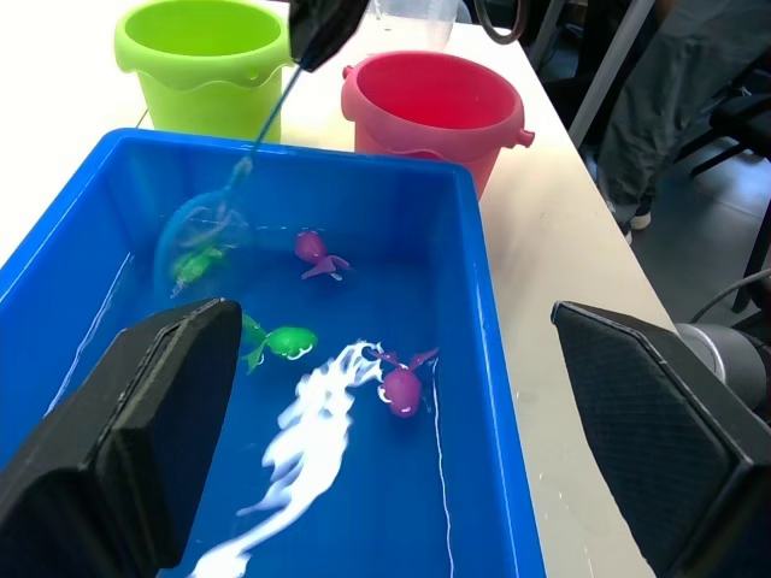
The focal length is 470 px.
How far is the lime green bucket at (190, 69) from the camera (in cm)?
26.9
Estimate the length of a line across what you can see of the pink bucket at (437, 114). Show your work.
Real size: about 10.3 cm
Edge pixels: (346, 80), (515, 144)
Size in the image = sqrt((515 - 346)^2 + (144 - 80)^2) = 181 px
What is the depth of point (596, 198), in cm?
38.6
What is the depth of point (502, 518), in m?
0.13
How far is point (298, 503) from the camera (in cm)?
17.5
